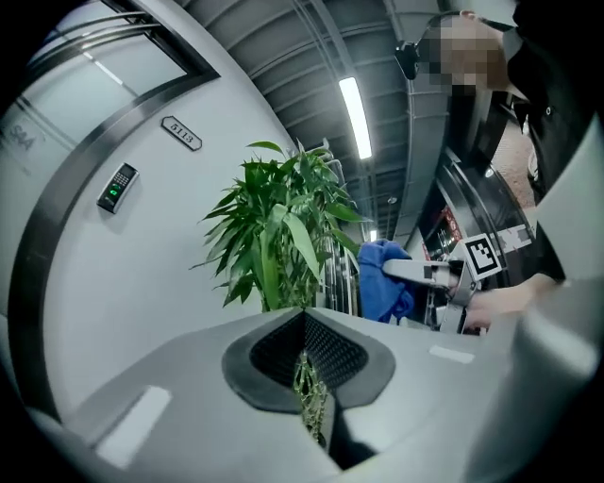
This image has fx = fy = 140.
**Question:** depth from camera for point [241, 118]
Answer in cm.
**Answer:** The camera sees point [241, 118] at a depth of 96 cm.

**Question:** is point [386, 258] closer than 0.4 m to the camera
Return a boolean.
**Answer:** True

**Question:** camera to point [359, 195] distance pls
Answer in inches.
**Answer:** Point [359, 195] sits 119 in from the camera.

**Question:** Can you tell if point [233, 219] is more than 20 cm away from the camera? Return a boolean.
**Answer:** True

